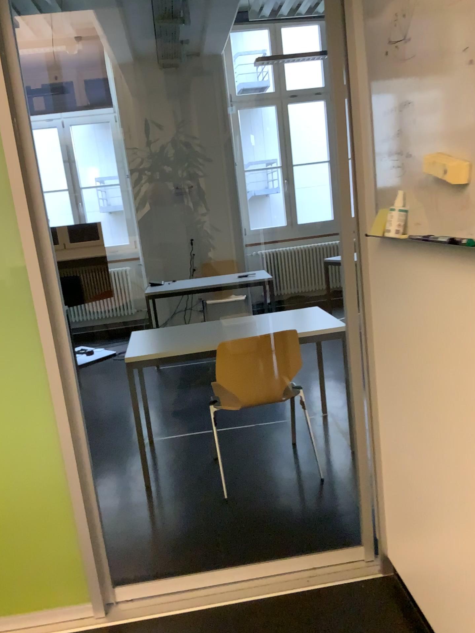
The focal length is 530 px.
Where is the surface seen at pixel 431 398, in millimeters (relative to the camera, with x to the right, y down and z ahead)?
(529, 222, 1444)

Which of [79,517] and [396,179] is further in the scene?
[79,517]

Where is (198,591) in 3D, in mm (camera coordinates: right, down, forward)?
(-148, 1037, 2007)

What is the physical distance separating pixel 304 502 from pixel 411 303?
4.61 ft

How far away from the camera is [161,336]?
2980 millimetres

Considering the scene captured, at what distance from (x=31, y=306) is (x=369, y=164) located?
117cm

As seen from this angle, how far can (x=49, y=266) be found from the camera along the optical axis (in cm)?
173

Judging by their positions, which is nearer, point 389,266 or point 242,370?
point 389,266

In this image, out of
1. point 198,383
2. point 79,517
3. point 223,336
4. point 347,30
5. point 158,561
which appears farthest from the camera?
point 198,383

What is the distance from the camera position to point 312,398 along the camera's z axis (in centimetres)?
358

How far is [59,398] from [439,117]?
140cm

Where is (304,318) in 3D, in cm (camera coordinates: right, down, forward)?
(37, 1, 291)

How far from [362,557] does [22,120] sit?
1.98 meters

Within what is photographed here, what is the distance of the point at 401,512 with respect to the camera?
1.79m

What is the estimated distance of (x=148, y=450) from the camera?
10.6 feet

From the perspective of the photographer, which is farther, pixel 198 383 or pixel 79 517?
pixel 198 383

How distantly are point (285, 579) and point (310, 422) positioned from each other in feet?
4.70

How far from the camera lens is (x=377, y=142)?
1.56 metres

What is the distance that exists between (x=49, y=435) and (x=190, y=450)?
4.90 feet

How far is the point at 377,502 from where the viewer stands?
6.65ft

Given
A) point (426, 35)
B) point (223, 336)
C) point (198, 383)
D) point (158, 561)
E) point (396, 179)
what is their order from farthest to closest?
point (198, 383) > point (223, 336) > point (158, 561) > point (396, 179) > point (426, 35)

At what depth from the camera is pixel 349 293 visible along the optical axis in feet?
6.28

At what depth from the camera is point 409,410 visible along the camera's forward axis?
63.5 inches
